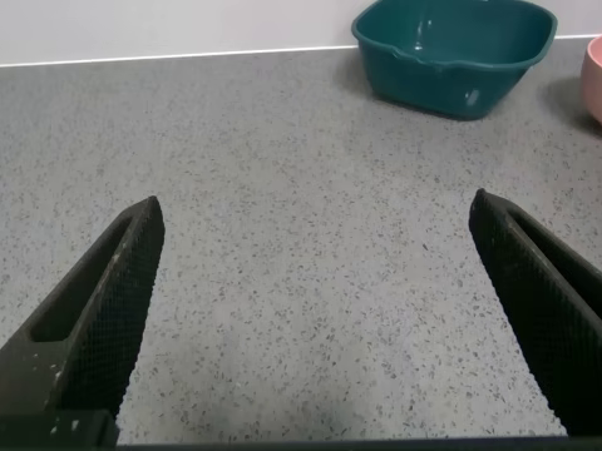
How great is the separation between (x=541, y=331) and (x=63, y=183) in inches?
16.92

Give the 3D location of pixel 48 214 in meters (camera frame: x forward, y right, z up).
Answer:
(0.367, -0.236, 0.010)

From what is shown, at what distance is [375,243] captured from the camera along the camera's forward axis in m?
0.34

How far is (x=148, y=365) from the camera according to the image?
0.27 m

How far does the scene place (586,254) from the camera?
1.114ft

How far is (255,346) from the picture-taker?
27.9cm

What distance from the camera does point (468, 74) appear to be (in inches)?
16.58

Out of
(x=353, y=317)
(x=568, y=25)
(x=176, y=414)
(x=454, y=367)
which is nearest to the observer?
(x=176, y=414)

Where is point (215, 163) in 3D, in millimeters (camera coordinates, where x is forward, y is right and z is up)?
(422, -90, 65)

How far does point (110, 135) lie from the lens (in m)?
0.46

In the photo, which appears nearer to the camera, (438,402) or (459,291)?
(438,402)

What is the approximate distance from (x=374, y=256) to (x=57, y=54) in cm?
56.0

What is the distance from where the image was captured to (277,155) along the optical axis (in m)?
0.43

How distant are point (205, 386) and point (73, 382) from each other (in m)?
0.21

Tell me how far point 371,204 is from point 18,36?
562mm

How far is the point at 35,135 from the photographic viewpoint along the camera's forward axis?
18.02 inches

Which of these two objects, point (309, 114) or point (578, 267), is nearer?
point (578, 267)
